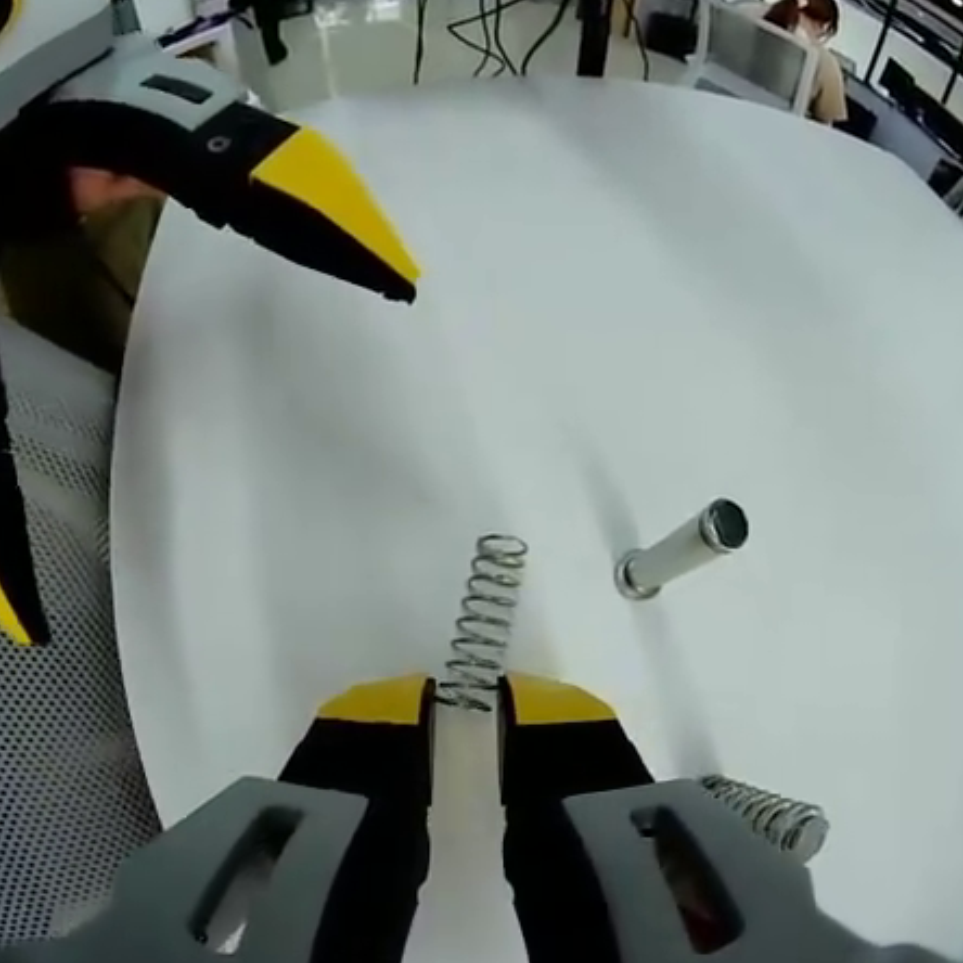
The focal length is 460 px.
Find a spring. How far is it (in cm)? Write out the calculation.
Position in the image: (499, 567)
Edges: (459, 615), (510, 628)
Size in pixels = √((510 - 459)² + (628 - 615)²) = 53 px
Physical size ≈ 1.5 cm
Depth = focal length × physical size / size in pixels = 460 × 1.5 / 53 = 13.0 cm
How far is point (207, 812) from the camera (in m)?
0.047
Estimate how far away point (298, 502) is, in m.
0.147
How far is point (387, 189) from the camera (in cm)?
22.0
